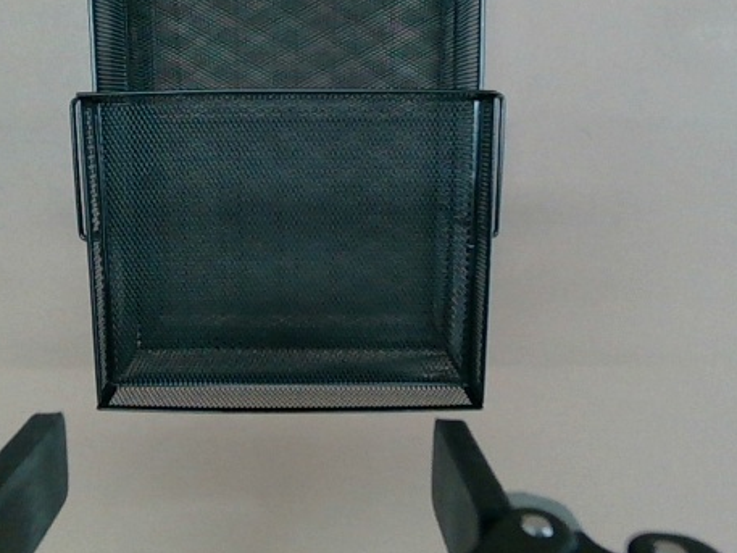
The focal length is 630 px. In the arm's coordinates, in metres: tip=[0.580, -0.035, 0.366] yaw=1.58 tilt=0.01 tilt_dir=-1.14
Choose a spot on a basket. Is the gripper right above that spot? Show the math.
Basket: at (289, 136)
Where the gripper would land: (284, 222)
Gap right in the image ≈ 0.006 m
Gap up in the image ≈ 0.072 m
Image right, in the arm's axes = (cos(yaw), sin(yaw)) = (cos(1.58), sin(1.58)) = (-0.009, 1.000)
Image up, in the arm's axes = (-sin(yaw), cos(yaw)) = (-1.000, -0.009)
Move = gap right × image right + gap up × image up = 0.006 × (-0.009, 1.000) + 0.072 × (-1.000, -0.009) = (-0.072, 0.005) m
Goal = tip + move = (0.580, -0.035) + (-0.072, 0.005) = (0.508, -0.030) m
Distance to move = √((-0.072)² + 0.005²) = 0.072 m
Lined up (within 0.02 m)? 0.072 ≥ 0.02, so no
